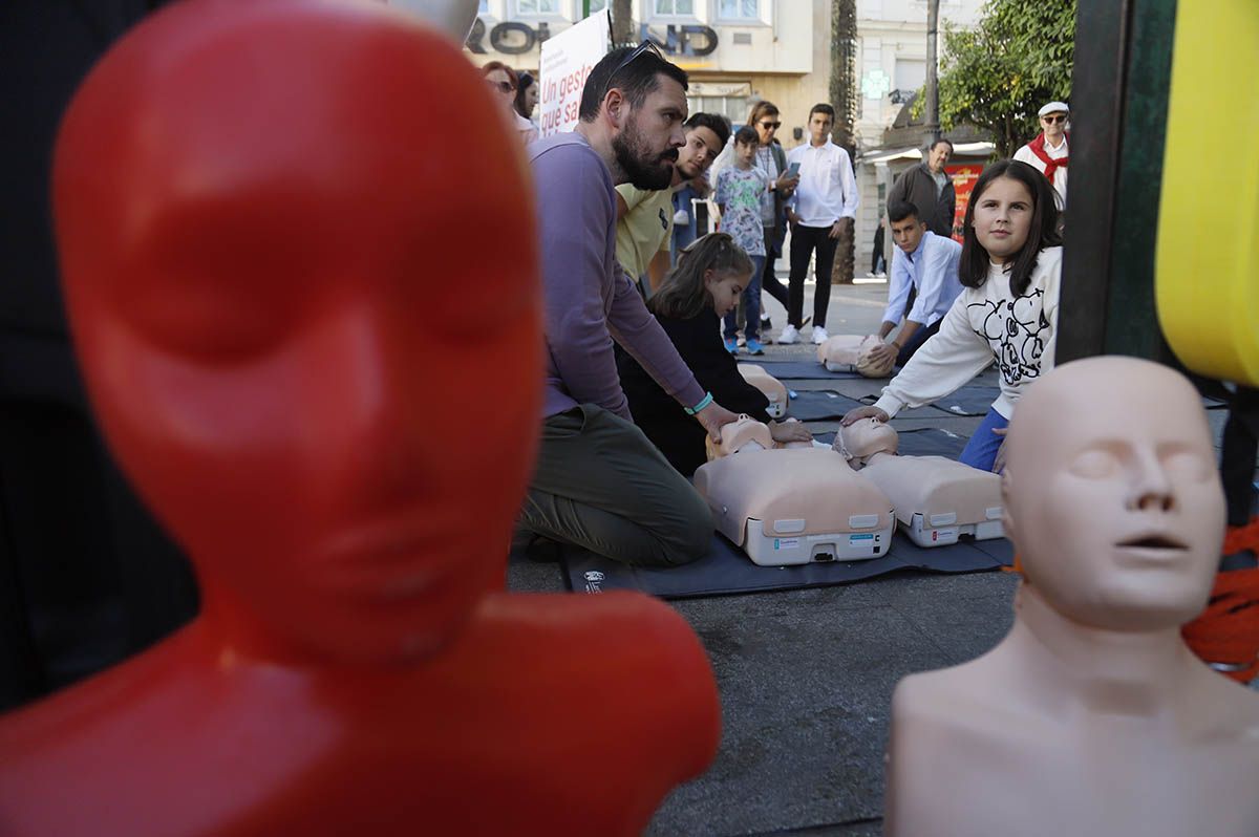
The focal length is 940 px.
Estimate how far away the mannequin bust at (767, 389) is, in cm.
492.2
